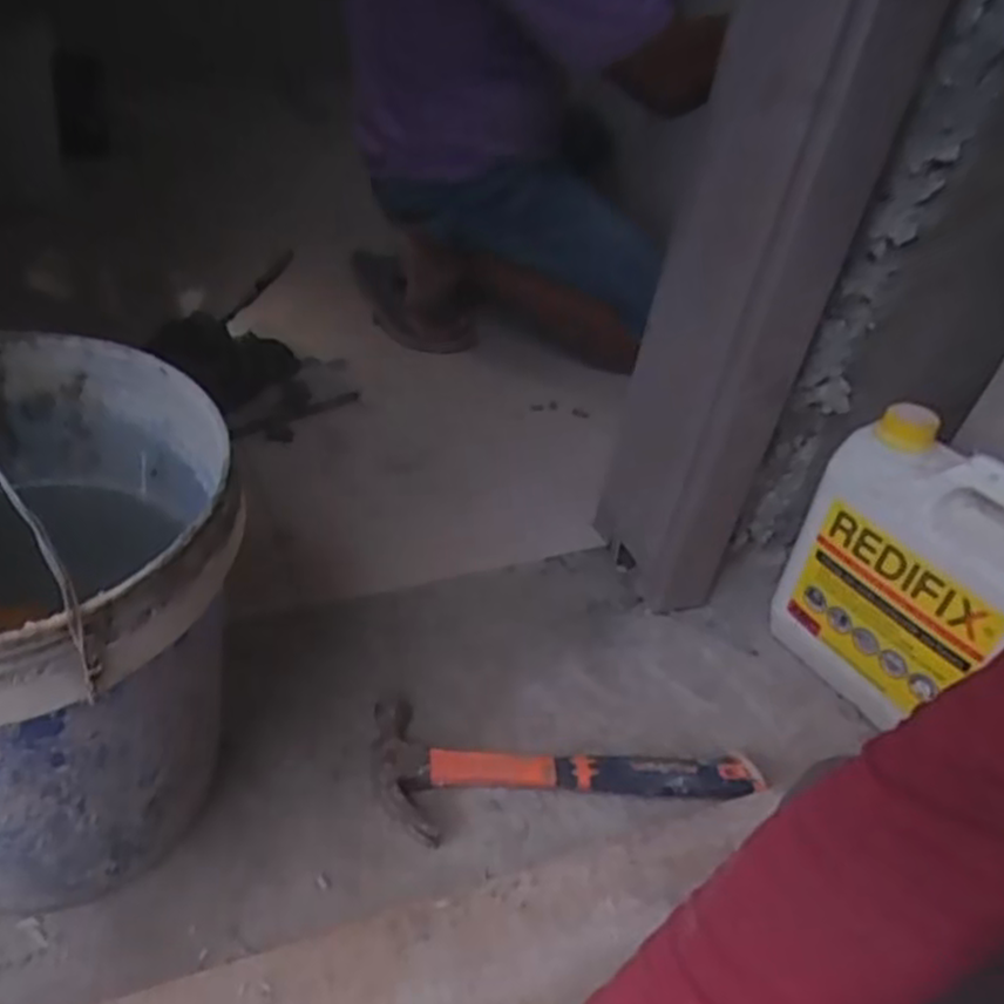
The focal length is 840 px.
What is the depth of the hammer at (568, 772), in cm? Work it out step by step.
Edge pixels: (375, 726), (767, 788)
Real span across the line of sight ≈ 34.6 cm
Span in the image = √((767 − 375)² + (788 − 726)²) = 397 px
Distance = focal length × real span / span in the image = 840 × 34.6 / 397 = 73.2 cm
